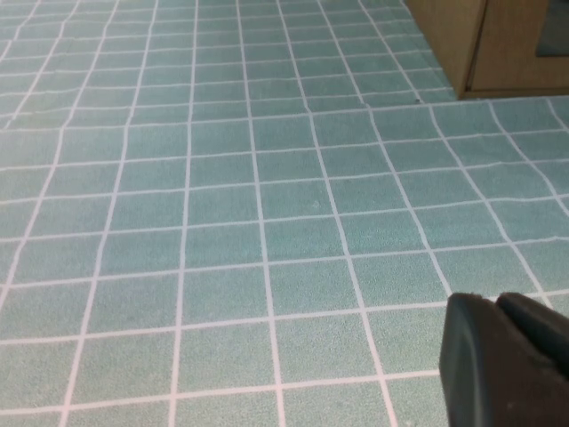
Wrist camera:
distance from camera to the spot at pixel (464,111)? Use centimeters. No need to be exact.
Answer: Approximately 40cm
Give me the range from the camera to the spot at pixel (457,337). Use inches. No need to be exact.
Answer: Approximately 4in
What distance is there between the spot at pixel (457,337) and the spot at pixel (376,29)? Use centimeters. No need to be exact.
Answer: Approximately 46cm
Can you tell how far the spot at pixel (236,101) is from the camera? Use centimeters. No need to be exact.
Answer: Approximately 43cm
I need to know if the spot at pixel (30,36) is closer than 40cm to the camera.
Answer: No
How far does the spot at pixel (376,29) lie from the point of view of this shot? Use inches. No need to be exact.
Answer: Approximately 20in
